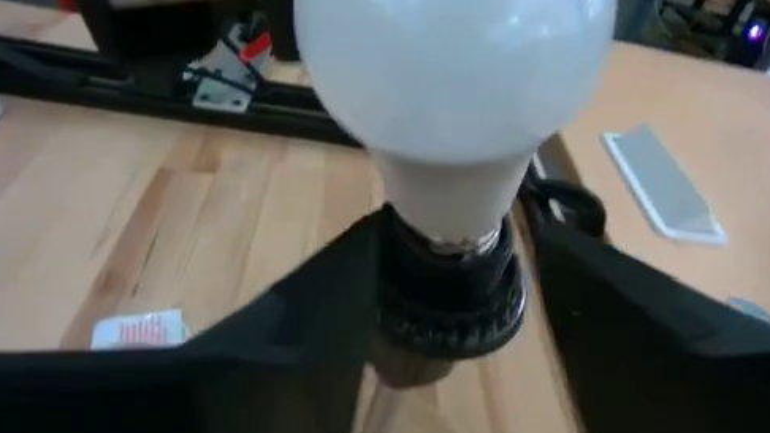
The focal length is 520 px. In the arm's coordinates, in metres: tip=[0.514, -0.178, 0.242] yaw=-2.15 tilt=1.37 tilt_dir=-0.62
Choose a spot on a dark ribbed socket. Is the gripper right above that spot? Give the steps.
Dark ribbed socket: pixel (447, 289)
Where the gripper would land: (473, 240)
Error right in the image ≈ -0.001 m
Error up in the image ≈ 0.002 m
Image right, in the arm's axes = (cos(yaw), sin(yaw)) = (cos(-2.15), sin(-2.15)) = (-0.547, -0.837)
Image up, in the arm's axes = (-sin(yaw), cos(yaw)) = (0.837, -0.547)
Move = error right * image right + error up * image up = -0.001 * (-0.547, -0.837) + 0.002 * (0.837, -0.547) = (0.002, 0.000) m
Target = tip + move = (0.514, -0.178) + (0.002, 0.000) = (0.516, -0.178) m
Length of the move = sqrt(0.002^2 + 0.000^2) = 0.002 m
Lined up (within 0.02 m)? 0.002 < 0.02, so yes
